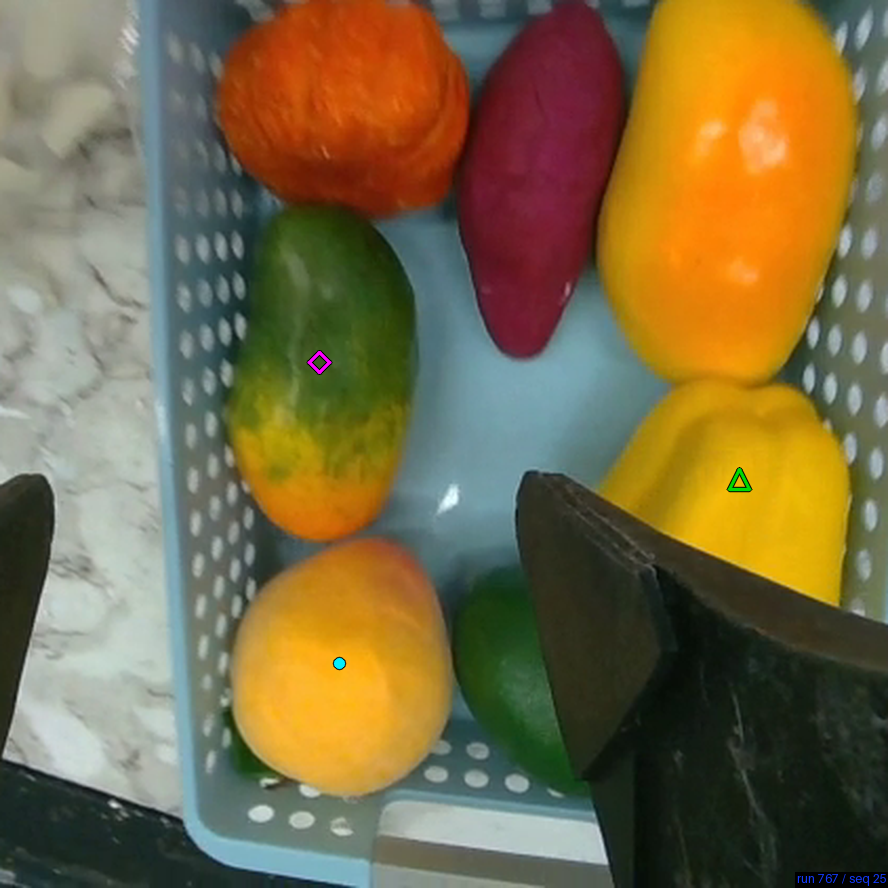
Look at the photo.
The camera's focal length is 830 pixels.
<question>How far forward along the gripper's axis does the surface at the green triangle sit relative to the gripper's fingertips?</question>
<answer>4.2 centimeters.</answer>
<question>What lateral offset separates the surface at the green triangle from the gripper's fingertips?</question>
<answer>Right 12.3 centimeters.</answer>
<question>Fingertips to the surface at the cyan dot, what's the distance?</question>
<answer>13.9 centimeters.</answer>
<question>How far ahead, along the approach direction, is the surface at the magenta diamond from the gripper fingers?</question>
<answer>9.2 centimeters.</answer>
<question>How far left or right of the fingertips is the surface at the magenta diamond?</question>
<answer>Right 0.7 centimeters.</answer>
